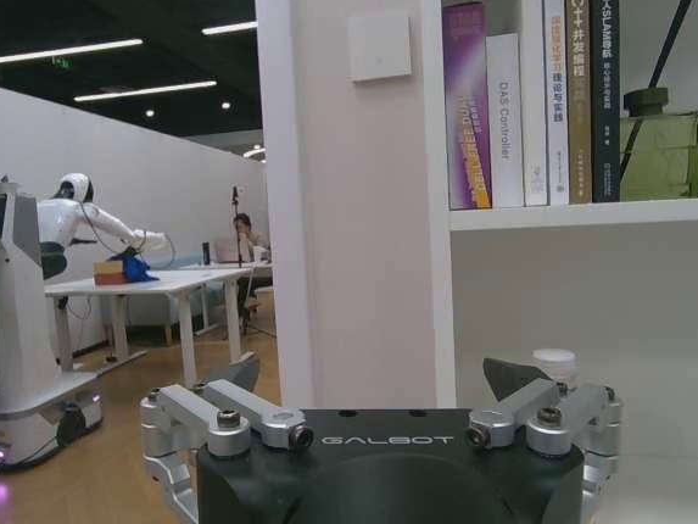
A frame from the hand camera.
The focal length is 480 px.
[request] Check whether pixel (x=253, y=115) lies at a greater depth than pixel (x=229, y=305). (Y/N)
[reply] Y.
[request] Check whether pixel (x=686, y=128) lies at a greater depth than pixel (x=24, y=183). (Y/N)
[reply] N.
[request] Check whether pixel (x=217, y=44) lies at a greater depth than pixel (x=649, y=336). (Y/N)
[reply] Y.
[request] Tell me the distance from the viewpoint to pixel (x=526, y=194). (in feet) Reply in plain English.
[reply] 1.6 ft from the camera.
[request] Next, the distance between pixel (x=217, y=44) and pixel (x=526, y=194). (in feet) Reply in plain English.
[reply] About 22.2 ft.
